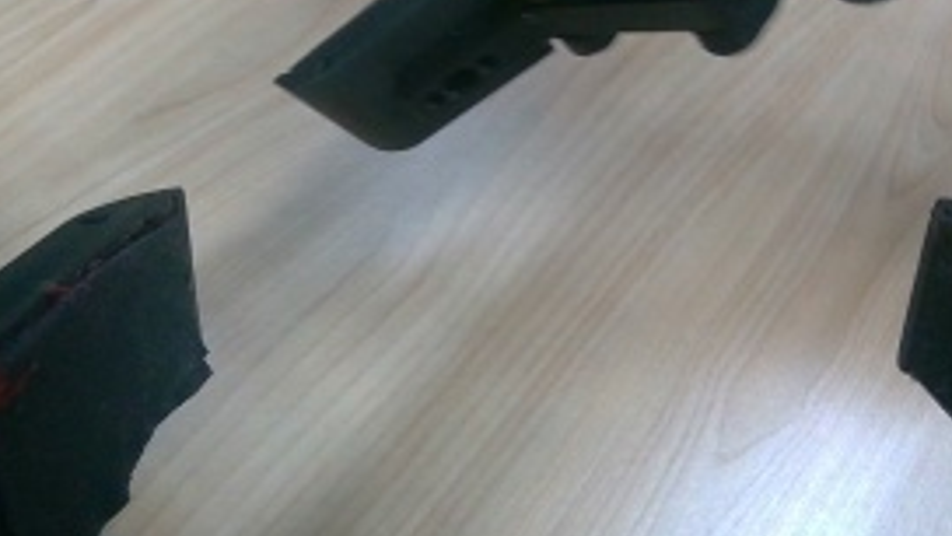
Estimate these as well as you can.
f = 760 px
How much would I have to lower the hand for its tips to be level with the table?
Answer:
approx. 13.4 centimeters
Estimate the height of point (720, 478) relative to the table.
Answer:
approx. 0.0 centimeters
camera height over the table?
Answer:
approx. 23.5 centimeters
